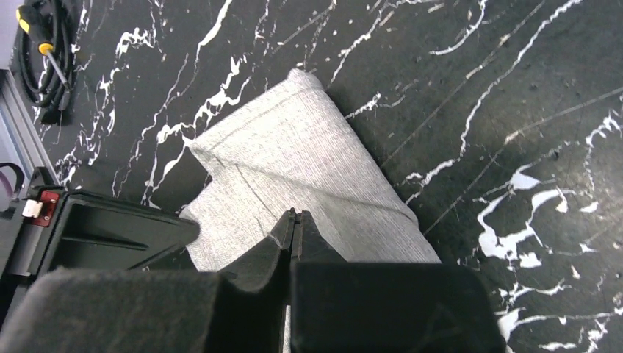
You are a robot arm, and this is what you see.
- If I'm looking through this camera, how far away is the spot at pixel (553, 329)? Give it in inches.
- about 5.2 in
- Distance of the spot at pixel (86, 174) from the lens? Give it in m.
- about 0.348 m
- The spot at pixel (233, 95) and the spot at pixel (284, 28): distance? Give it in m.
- about 0.057 m
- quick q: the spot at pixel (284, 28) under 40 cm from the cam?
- yes
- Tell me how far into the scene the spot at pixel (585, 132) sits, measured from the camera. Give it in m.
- about 0.124 m
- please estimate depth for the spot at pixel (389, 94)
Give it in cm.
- about 16.5 cm
